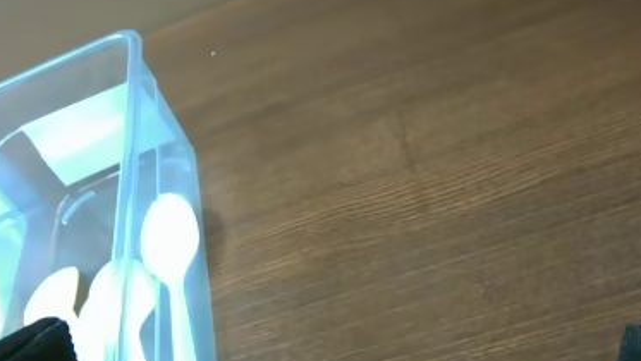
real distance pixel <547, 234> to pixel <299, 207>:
14.2 cm
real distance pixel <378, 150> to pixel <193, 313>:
14.5 cm
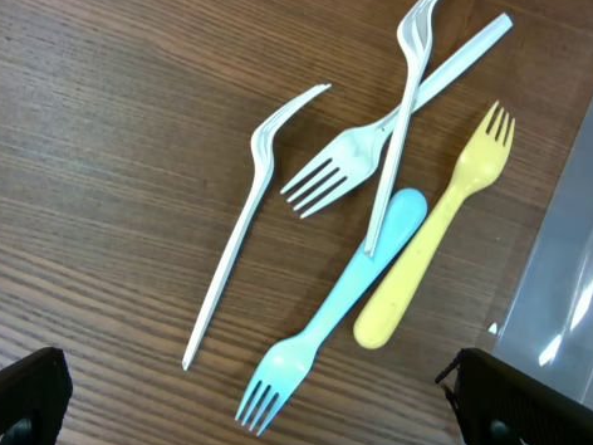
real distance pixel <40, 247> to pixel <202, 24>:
14.6 cm
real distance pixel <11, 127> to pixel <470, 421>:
23.2 cm
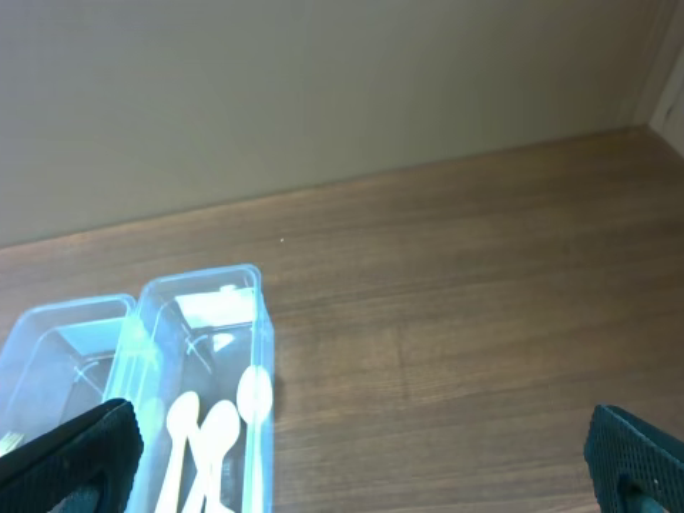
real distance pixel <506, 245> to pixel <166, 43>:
48.8 cm
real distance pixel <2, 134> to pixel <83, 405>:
36.2 cm
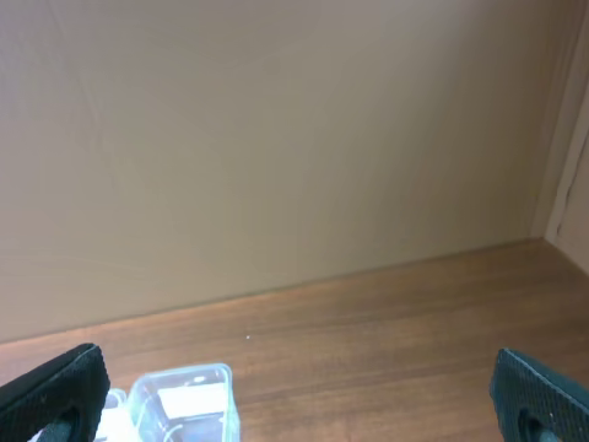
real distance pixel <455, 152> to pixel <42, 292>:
76.2 cm
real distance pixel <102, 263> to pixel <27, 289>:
14.5 cm
